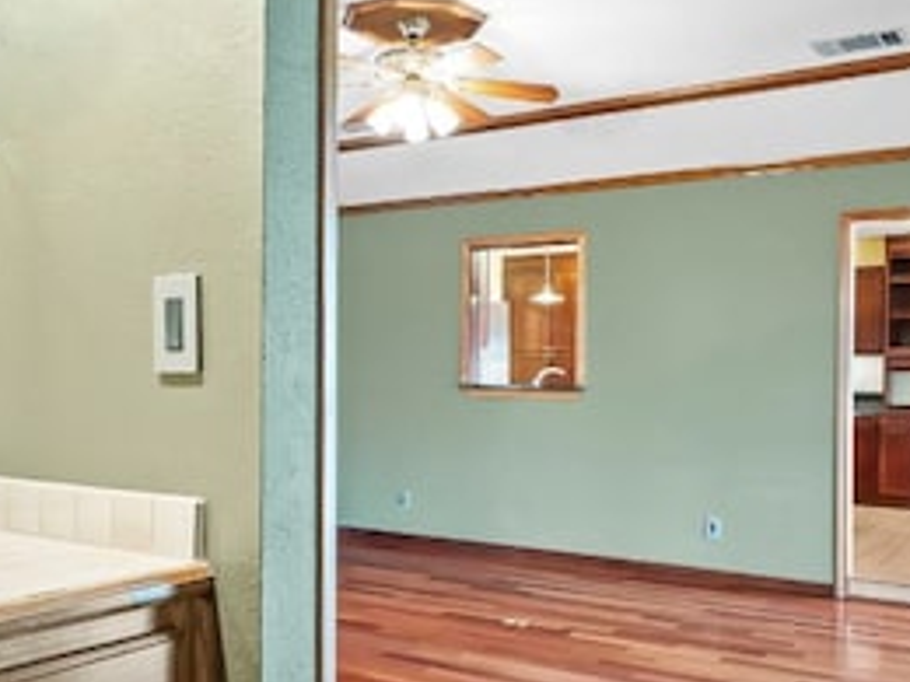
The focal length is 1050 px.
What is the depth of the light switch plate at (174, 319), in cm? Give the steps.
Endpoints: (175, 272), (178, 379)
Physical size ≈ 14.2 cm
Size in the image = sqrt((178 - 175)^2 + (379 - 272)^2) = 107 px
Depth = focal length * physical size / size in the image = 1050 * 14.2 / 107 = 139.3 cm
